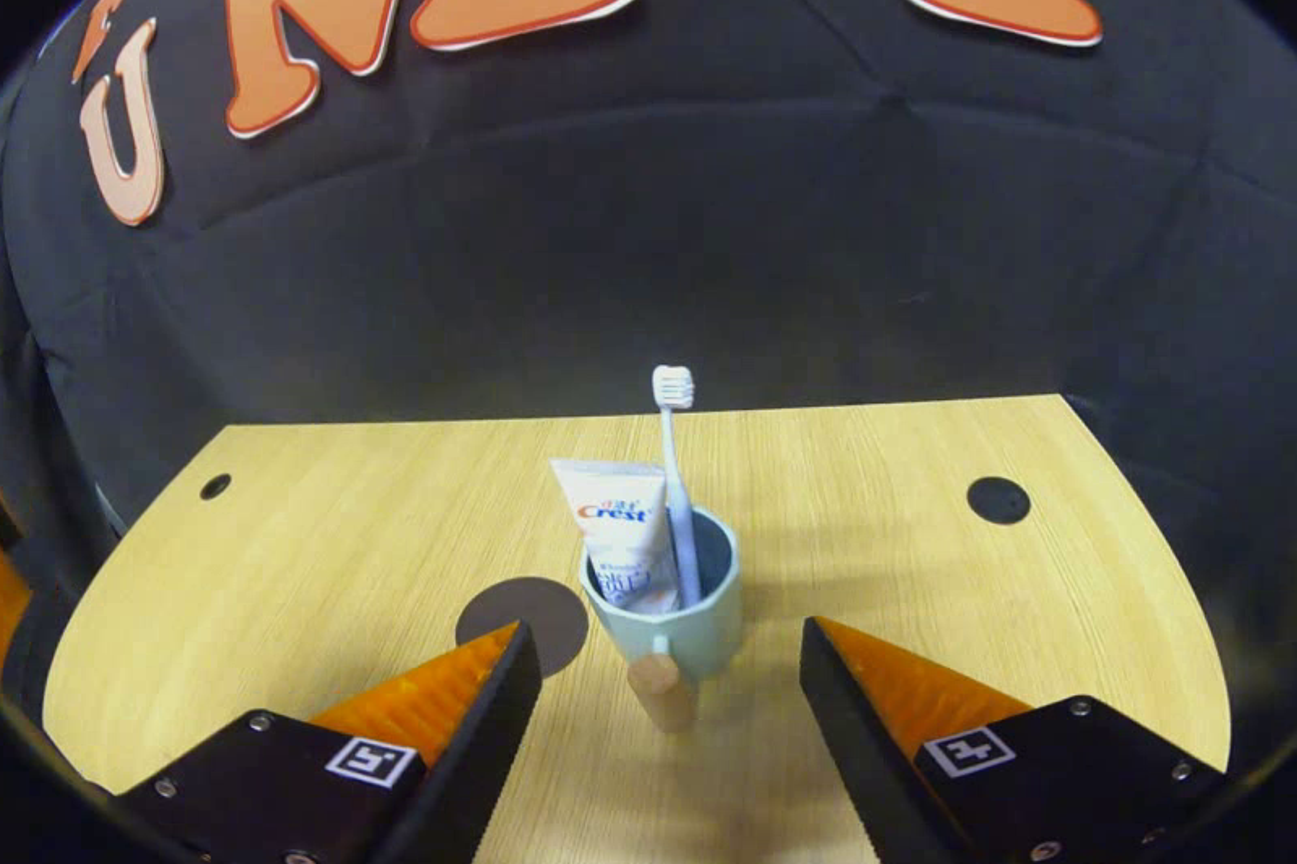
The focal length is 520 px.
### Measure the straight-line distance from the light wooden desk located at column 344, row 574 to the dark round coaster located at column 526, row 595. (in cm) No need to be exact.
about 18cm

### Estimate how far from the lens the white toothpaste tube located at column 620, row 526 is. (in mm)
about 198mm

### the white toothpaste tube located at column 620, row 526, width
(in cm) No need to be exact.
about 4cm

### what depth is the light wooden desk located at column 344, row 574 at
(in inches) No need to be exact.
about 15in

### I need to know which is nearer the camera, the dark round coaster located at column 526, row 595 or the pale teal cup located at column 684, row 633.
the pale teal cup

